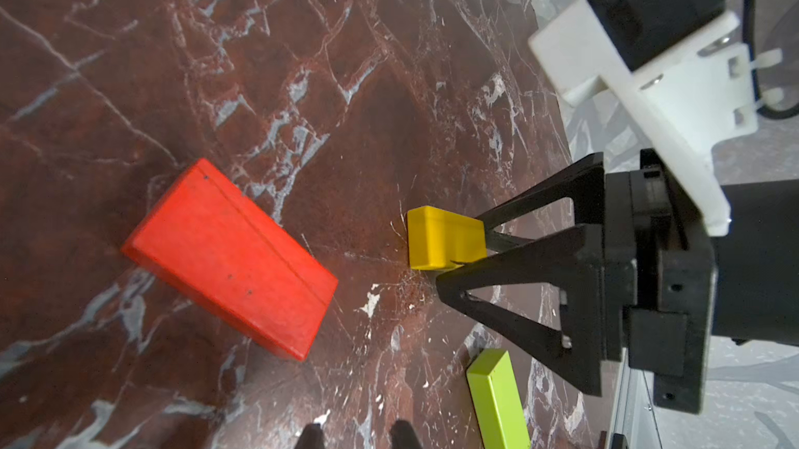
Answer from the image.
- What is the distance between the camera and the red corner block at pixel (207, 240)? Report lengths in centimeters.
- 9.6 cm
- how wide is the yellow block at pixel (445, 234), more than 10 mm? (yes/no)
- yes
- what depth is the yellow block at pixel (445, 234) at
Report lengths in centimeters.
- 18.3 cm
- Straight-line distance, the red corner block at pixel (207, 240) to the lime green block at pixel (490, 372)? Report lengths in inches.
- 6.7 in
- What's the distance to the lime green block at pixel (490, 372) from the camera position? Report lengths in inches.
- 7.8 in
